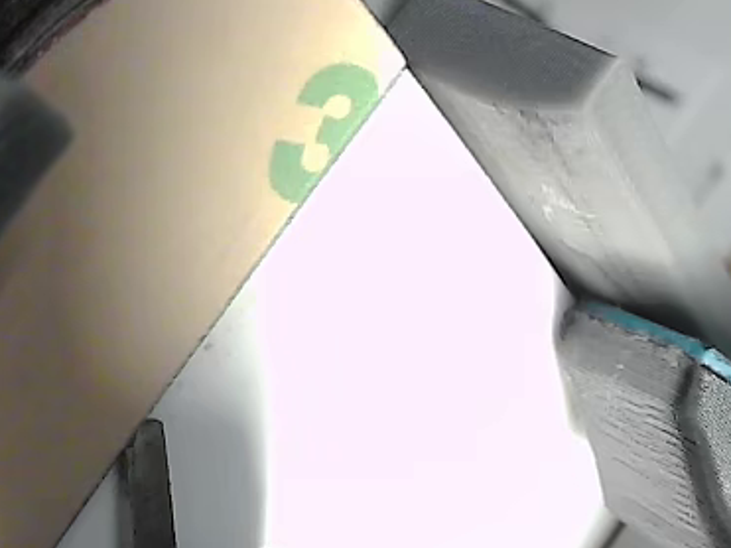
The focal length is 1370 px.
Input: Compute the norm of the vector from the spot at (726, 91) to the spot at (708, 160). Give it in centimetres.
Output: 12.1 centimetres
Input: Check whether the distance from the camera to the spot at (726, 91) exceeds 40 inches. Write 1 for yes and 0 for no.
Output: 1
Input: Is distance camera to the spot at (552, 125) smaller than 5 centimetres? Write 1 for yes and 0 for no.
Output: 0
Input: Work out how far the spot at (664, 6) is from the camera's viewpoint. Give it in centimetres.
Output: 176.8 centimetres
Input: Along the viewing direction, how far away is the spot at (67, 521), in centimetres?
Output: 10.4 centimetres
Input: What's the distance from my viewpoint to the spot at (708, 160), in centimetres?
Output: 162.9 centimetres
